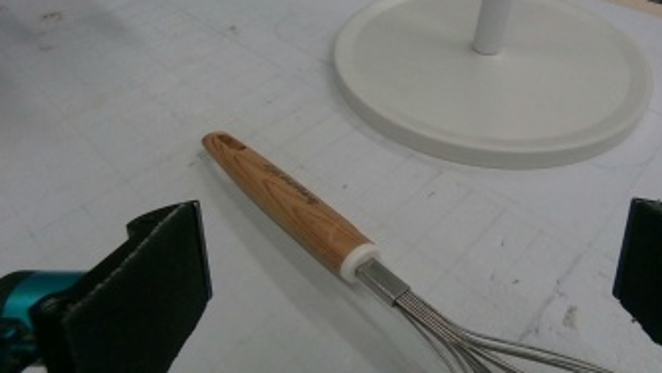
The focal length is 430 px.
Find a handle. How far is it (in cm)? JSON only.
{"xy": [322, 231], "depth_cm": 17.5}
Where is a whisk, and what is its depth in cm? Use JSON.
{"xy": [476, 356], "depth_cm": 16.4}
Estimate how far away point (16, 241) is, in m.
0.203
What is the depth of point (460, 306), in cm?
17.8
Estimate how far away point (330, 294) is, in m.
0.183
